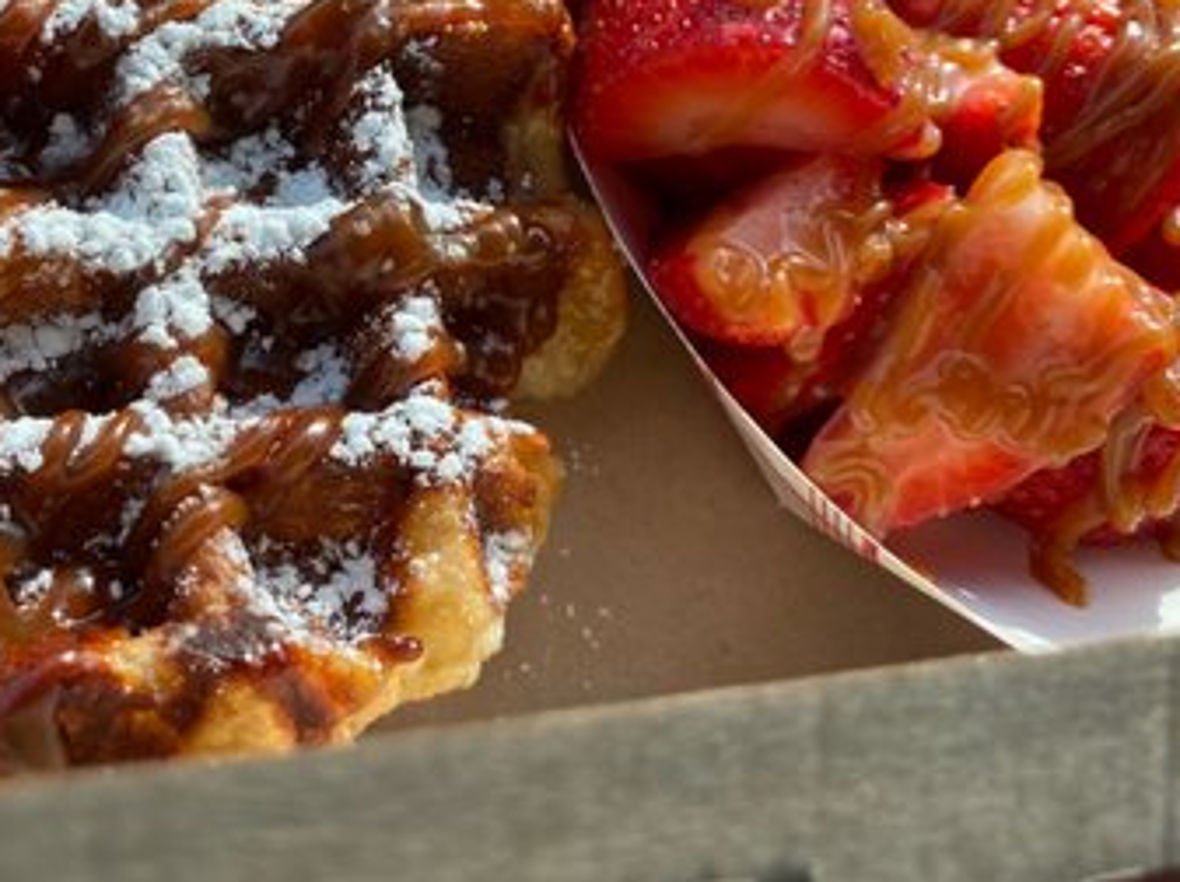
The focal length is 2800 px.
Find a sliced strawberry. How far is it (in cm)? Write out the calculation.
Location: (992, 358)
Edge pixels: (856, 516), (1097, 243)
Apparent size = sqrt((1097 - 856)**2 + (516 - 243)**2) = 364 px
Actual size ~ 3.5 cm
Depth = focal length * actual size / apparent size = 2800 * 3.5 / 364 = 26.9 cm
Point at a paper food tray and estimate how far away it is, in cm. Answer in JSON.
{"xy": [992, 540], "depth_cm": 28.5}
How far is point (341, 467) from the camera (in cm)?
24.8
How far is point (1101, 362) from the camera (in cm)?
26.4
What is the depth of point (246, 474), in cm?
24.5
